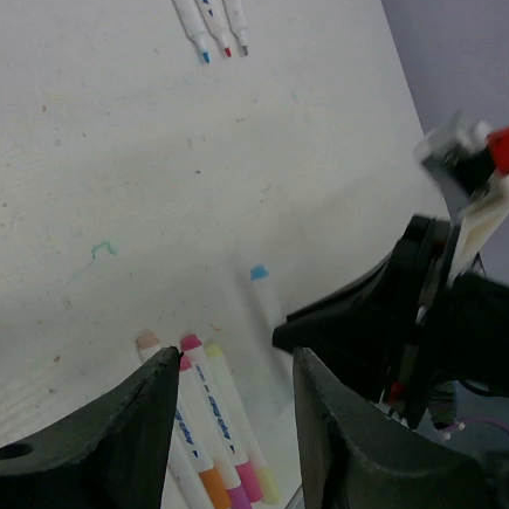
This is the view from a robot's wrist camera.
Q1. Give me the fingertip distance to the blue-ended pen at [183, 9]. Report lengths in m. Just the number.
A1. 0.288

